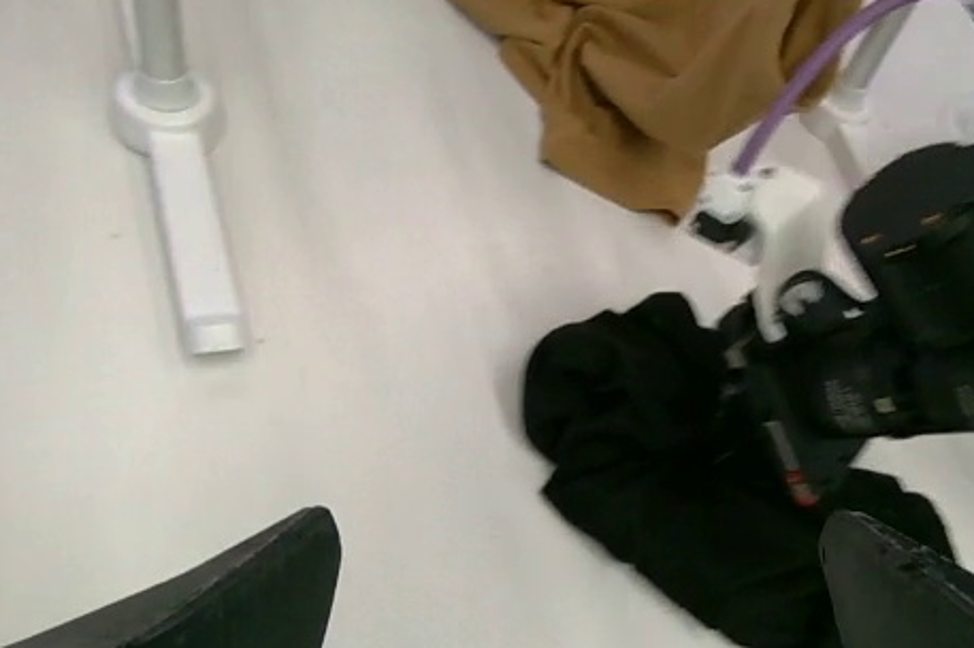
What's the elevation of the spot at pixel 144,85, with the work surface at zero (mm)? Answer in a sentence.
Relative to the work surface, the height of the spot at pixel 144,85 is 38 millimeters.
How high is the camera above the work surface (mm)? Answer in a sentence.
The lens's height over the work surface is 419 millimeters.
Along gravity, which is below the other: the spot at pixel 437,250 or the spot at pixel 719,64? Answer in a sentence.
Of the spot at pixel 437,250 and the spot at pixel 719,64, the spot at pixel 437,250 is lower.
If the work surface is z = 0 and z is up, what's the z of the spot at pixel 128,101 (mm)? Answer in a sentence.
Relative to the work surface, the height of the spot at pixel 128,101 is 27 millimeters.
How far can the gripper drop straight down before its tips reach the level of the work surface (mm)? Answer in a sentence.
The fingertips are 286 millimeters off the work surface.
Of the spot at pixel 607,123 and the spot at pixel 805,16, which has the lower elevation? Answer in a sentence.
Of the spot at pixel 607,123 and the spot at pixel 805,16, the spot at pixel 607,123 is lower.
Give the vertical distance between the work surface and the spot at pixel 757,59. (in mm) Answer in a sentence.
Relative to the work surface, the height of the spot at pixel 757,59 is 159 millimeters.
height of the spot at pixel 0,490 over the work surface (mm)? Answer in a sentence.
Relative to the work surface, the height of the spot at pixel 0,490 is 0 millimeters.
